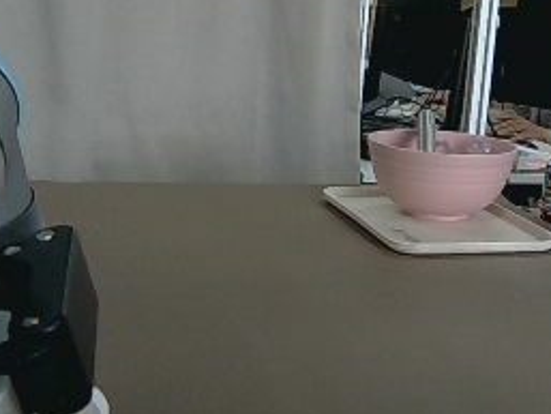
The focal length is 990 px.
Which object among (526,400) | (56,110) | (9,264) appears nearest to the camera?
(9,264)

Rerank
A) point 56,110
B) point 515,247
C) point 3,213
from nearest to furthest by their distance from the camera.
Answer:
point 3,213 → point 515,247 → point 56,110

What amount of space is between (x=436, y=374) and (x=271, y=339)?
14.3cm

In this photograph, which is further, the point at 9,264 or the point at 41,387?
the point at 9,264

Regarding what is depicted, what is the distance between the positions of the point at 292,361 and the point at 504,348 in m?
0.184

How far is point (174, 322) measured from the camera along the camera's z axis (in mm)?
861

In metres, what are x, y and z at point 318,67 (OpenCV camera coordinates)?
(0.087, -0.284, 2.022)

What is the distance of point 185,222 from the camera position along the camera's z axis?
120.4 centimetres

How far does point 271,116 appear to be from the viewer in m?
2.021

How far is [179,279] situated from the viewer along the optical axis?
0.976 m

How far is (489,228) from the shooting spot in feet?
4.008

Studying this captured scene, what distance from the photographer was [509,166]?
125.1cm

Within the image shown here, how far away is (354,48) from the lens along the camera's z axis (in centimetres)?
202.7

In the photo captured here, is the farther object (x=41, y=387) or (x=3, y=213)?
(x=3, y=213)

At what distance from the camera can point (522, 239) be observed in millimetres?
1183

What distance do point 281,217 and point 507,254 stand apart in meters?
0.290

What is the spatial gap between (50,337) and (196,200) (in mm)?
1049

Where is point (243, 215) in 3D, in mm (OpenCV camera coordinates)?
(-38, 10, 1242)

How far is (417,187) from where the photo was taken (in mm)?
1227

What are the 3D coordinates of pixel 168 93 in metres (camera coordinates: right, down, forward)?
(-0.205, -0.222, 1.971)

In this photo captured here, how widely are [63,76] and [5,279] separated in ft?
5.460

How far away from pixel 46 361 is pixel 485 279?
0.795 metres
